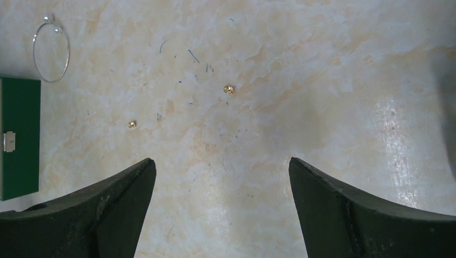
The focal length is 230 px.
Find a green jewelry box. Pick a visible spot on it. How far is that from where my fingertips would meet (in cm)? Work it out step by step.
Where the fingertips would meet: at (221, 162), depth ≈ 14.9 cm
Green jewelry box: at (19, 90), depth ≈ 42.0 cm
Forward = object depth - fingertip depth = 42.0 - 14.9 = 27.1 cm
Right of the fingertips ≈ -37.7 cm
Down from the fingertips ≈ -9.5 cm
Straight-line distance = √(forward² + right² + down²) = √(27.1² + (-37.7)² + (-9.5)²) = 47.4 cm
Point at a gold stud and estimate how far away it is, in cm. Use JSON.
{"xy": [228, 90], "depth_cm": 28.7}
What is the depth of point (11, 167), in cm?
42.8
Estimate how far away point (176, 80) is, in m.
0.320
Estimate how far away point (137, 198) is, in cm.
11.8
